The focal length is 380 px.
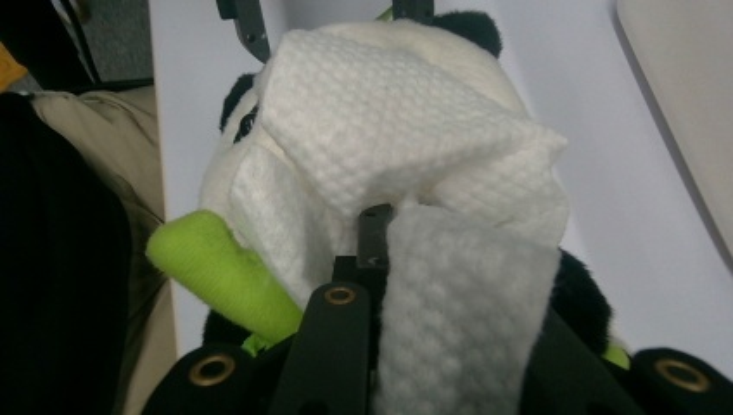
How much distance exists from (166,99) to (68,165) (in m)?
0.120

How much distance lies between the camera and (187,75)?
24.0 cm

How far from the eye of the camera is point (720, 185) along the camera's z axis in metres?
0.222

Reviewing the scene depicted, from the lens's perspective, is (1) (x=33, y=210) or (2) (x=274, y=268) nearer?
(2) (x=274, y=268)

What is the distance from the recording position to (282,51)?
0.100 meters

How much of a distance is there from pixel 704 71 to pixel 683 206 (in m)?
0.081

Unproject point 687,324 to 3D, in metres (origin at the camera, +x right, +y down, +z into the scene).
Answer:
(0.184, 0.067, 0.214)

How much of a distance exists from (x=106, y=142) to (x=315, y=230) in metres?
0.299

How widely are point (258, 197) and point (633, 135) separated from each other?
0.864 ft

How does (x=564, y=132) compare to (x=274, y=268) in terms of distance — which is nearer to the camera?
(x=274, y=268)

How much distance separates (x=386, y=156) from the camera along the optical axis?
0.318ft

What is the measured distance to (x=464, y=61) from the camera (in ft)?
0.444

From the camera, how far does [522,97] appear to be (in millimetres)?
254

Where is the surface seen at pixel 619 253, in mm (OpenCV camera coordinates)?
(152, 28, 224)

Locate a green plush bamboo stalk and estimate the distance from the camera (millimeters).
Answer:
(215, 267), 102 millimeters

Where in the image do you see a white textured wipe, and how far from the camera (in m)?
[407, 147], 0.097 m

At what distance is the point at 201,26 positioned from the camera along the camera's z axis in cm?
25.2

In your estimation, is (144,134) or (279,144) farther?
(144,134)

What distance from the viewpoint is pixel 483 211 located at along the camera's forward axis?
0.343 ft
